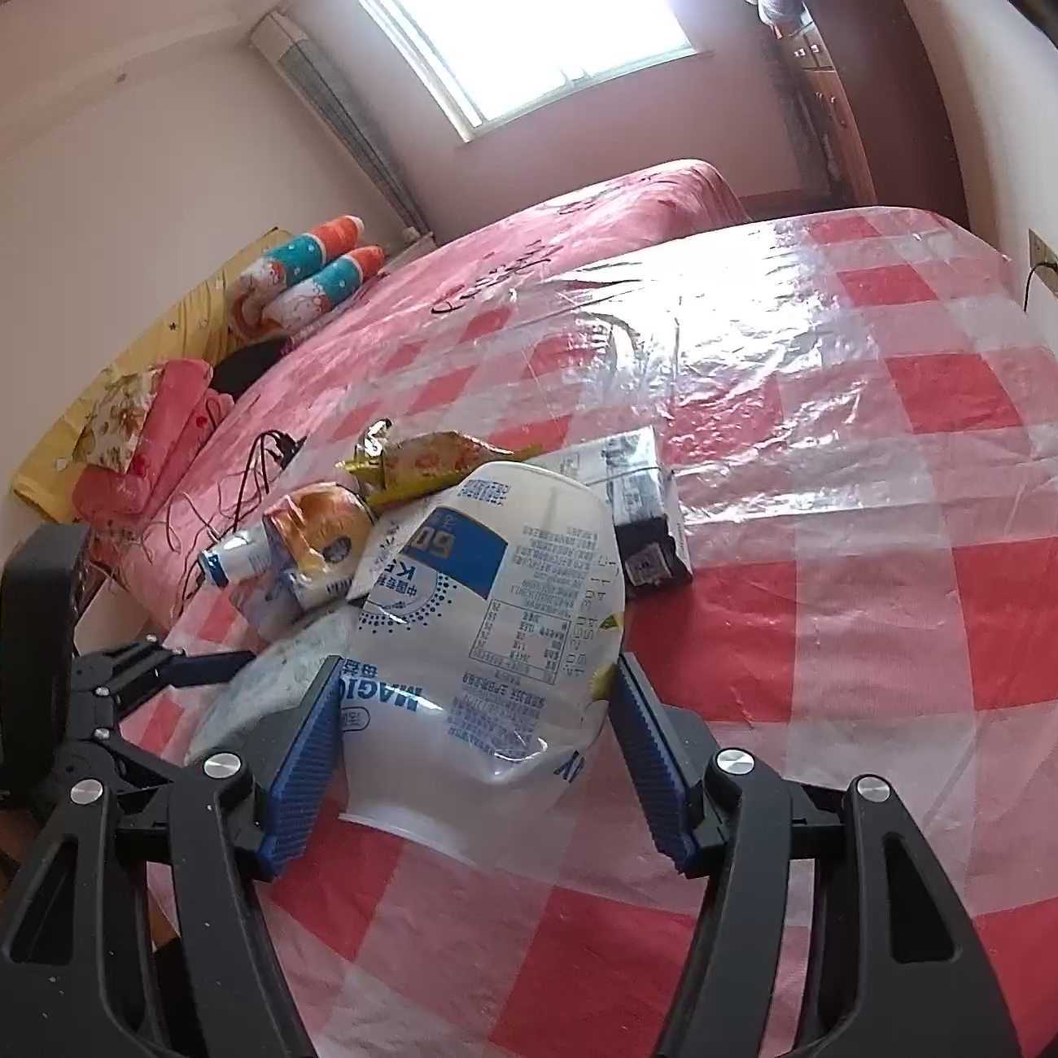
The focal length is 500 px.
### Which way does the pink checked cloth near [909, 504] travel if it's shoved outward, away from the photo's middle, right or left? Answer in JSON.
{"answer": "right"}

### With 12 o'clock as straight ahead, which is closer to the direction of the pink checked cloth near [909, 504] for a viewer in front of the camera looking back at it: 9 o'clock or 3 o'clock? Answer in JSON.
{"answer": "9 o'clock"}

